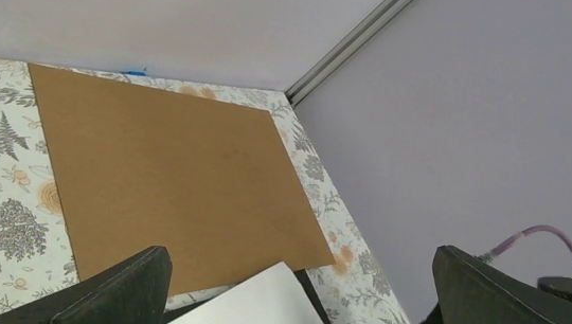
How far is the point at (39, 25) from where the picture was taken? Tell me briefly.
The camera is 52.2 cm from the point at (39, 25).
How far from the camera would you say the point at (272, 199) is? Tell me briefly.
Approximately 71.3 cm.
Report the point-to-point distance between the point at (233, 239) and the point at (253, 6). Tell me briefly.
My estimate is 33.0 cm.
